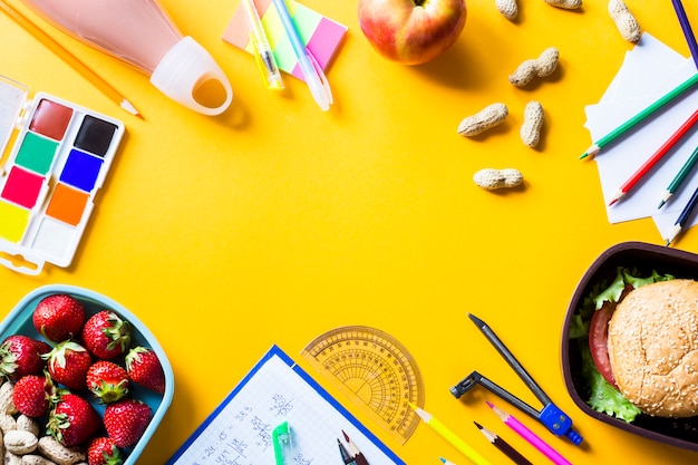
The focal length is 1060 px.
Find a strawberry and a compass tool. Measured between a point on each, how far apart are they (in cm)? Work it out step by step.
Strawberry: at (73, 419), depth ≈ 73.6 cm
Compass tool: at (542, 415), depth ≈ 77.0 cm
Gap in the image plane ≈ 33.2 cm
Depth gap = 77.0 - 73.6 = 3.4 cm
Total distance = √(gap in the image plane² + depth gap²) = √(33.2² + 3.4²) = 33.4 cm
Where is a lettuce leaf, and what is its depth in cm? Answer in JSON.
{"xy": [581, 335], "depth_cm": 74.2}
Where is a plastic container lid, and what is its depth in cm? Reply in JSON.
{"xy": [190, 76], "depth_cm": 77.0}
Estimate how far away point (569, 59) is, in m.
0.787
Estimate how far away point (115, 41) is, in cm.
77.1
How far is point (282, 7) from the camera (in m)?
0.779
